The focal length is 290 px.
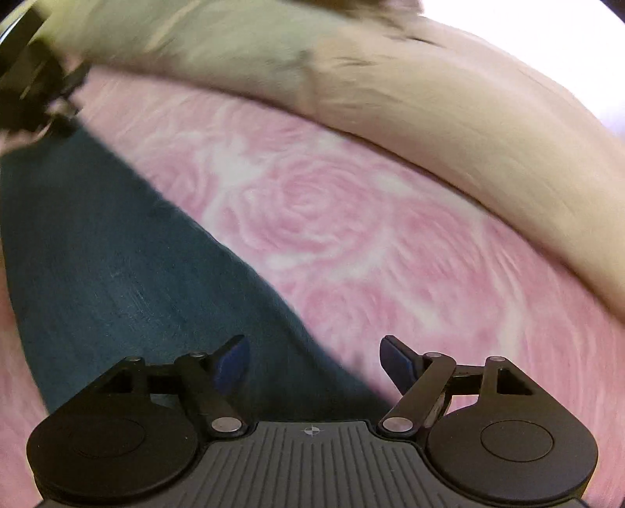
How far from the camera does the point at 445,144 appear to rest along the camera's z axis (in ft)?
0.705

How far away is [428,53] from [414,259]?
0.193 meters

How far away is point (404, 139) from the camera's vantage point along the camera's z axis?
0.748 ft

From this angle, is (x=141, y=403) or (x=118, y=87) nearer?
(x=141, y=403)

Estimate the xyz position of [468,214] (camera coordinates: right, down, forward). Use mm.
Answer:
(144, -47, 225)

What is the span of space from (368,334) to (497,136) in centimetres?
20.4

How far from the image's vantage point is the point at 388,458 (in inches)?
1.80

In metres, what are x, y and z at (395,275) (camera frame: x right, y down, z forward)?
(0.060, 0.005, 0.188)

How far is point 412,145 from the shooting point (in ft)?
0.749

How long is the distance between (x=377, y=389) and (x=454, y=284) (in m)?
0.096

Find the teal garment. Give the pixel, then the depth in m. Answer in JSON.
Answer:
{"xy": [117, 274], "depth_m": 0.161}

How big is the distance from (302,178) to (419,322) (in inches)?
5.38

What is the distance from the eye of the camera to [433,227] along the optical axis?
8.38 inches

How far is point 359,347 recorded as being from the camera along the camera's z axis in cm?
16.2

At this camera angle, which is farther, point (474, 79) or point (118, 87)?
point (118, 87)

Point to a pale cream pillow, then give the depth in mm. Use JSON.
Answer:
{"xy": [488, 137], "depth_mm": 197}

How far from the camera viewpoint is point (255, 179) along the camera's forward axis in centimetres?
21.3

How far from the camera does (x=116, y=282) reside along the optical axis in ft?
0.520

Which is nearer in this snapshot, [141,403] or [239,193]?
[141,403]
